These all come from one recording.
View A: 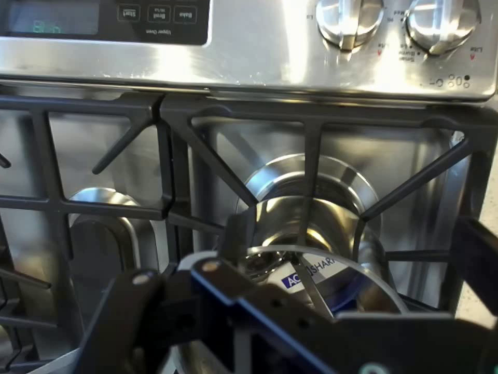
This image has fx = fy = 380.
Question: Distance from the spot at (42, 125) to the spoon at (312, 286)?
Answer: 28 centimeters

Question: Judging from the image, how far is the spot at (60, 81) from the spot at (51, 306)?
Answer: 28 centimeters

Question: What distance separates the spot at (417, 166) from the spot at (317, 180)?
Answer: 10 centimeters

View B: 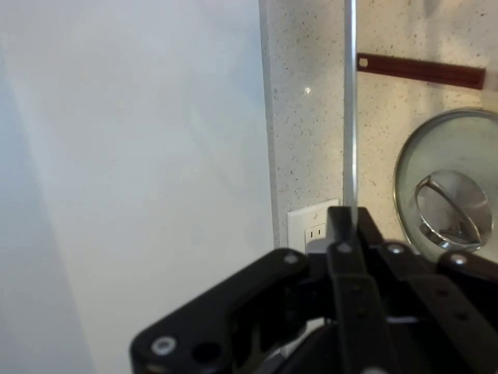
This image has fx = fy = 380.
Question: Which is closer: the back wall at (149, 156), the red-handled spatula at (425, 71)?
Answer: the red-handled spatula

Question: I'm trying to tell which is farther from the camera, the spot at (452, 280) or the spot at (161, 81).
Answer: the spot at (161, 81)

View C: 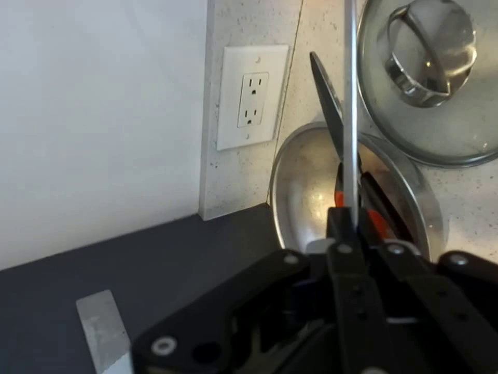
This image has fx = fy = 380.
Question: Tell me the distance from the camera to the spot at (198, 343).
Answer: 9 centimeters

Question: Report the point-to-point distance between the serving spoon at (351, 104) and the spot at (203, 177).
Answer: 36 centimeters

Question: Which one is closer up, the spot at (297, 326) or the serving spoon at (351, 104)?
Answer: the spot at (297, 326)

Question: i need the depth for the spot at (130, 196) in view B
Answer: 39 centimeters

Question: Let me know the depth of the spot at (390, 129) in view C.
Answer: 33 centimeters

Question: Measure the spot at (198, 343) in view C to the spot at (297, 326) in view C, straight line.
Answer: 4 centimeters

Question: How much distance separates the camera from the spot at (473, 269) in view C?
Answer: 11 centimeters

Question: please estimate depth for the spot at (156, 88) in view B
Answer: 38 centimeters

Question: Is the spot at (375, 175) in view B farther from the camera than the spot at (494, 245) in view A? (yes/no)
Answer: yes

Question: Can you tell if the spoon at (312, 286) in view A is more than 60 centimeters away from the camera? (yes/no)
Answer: no

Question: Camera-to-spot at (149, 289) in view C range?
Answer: 42 centimeters

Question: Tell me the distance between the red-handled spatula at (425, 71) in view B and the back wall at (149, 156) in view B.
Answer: 27 centimeters

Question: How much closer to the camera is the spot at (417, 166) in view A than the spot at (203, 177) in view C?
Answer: 14 centimeters

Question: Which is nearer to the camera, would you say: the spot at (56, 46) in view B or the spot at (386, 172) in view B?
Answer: the spot at (56, 46) in view B

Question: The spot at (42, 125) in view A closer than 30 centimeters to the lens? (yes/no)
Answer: no

